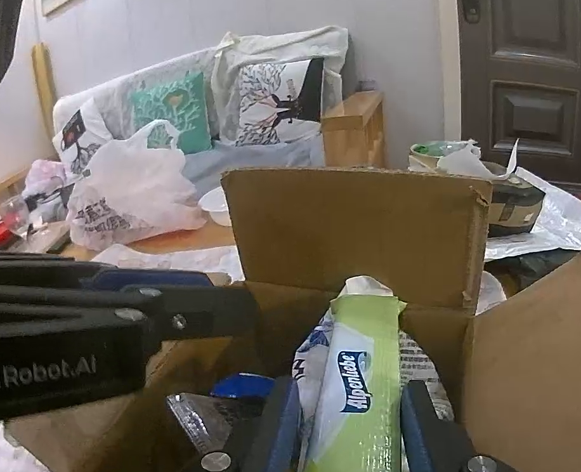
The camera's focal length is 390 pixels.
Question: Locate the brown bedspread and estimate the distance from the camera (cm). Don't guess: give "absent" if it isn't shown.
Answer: absent

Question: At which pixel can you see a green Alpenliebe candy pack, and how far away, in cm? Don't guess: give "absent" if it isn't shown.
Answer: 358,457, 9.5 cm

